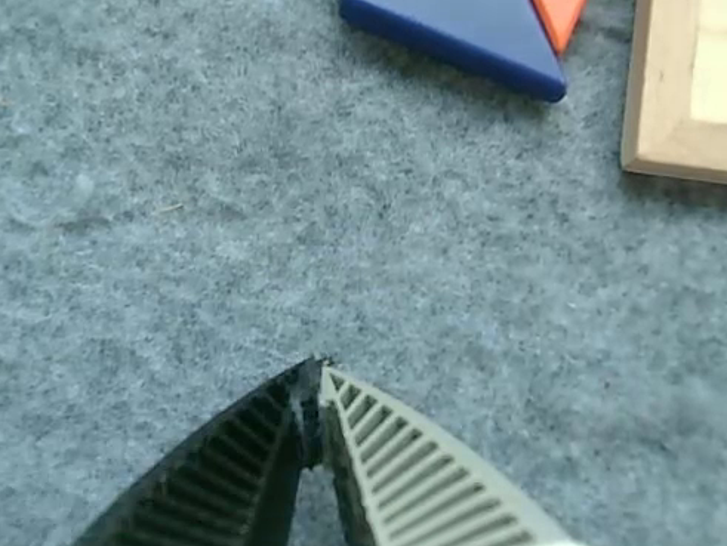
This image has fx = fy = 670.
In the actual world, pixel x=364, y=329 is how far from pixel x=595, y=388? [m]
0.047 m
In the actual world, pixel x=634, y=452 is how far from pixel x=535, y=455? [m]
0.019 m
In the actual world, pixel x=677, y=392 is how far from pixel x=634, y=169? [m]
0.044 m
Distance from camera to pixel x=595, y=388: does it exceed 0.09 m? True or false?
True
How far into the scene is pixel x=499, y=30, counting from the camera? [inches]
5.2 in
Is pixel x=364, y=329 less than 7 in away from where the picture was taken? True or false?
True
